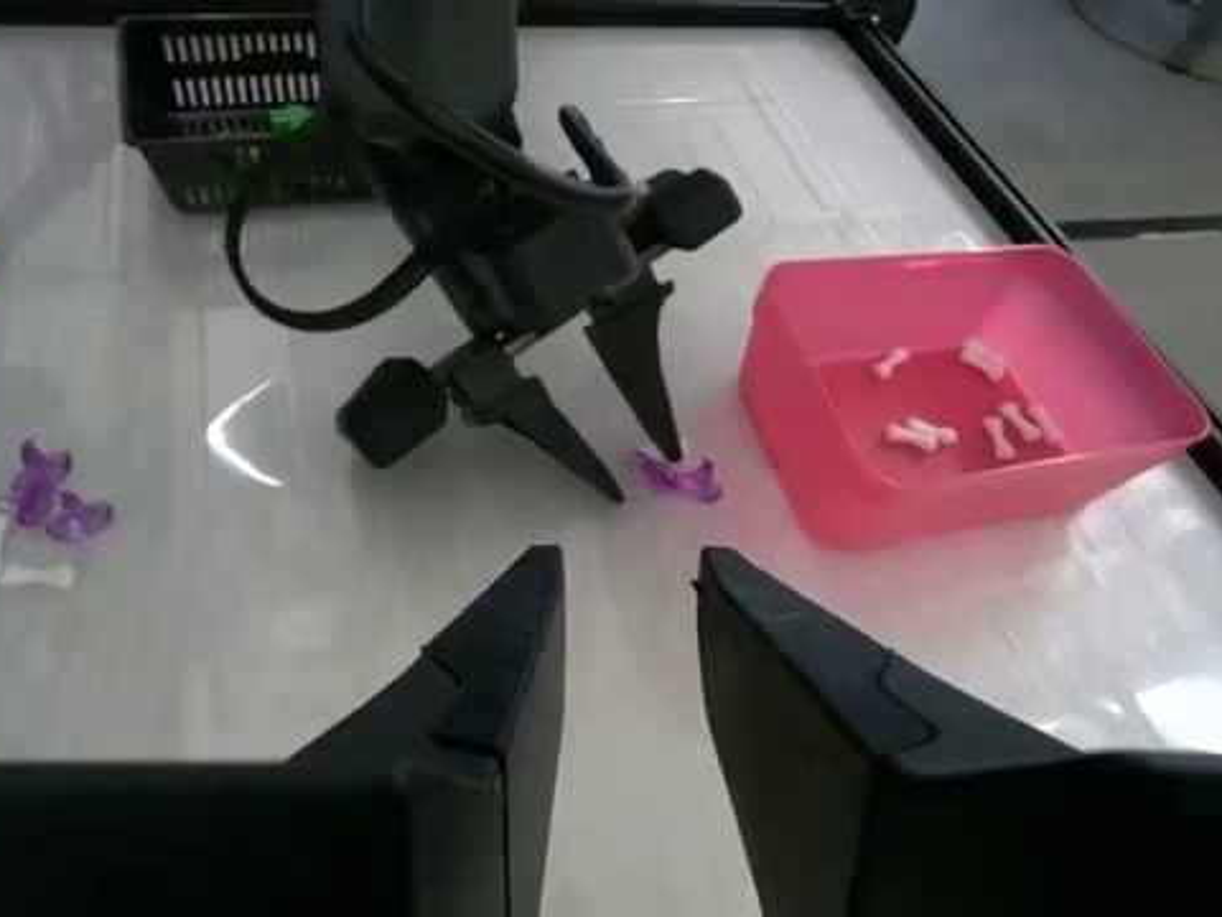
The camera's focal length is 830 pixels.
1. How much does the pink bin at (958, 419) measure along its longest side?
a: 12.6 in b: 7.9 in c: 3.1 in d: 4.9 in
b
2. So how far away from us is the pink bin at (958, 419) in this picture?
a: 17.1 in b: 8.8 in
a
